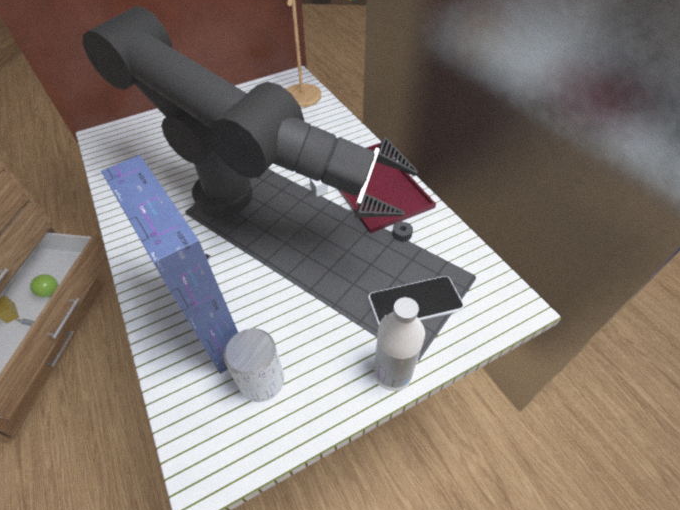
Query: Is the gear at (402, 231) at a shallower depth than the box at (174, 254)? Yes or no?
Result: no
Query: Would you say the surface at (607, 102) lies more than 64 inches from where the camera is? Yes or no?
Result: no
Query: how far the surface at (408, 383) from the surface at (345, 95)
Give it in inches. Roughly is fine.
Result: 94 inches
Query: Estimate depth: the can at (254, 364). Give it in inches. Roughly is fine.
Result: 22 inches
